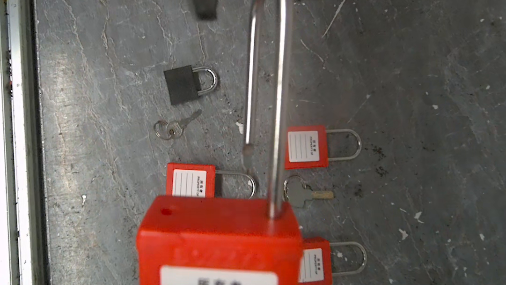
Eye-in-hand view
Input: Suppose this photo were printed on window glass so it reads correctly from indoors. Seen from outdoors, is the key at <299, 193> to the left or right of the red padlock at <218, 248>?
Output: left
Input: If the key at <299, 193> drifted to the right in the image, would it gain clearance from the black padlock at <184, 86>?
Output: yes
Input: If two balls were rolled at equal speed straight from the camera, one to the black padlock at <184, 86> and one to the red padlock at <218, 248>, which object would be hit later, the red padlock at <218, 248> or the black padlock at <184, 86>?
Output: the black padlock
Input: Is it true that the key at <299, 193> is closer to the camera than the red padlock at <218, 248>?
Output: no
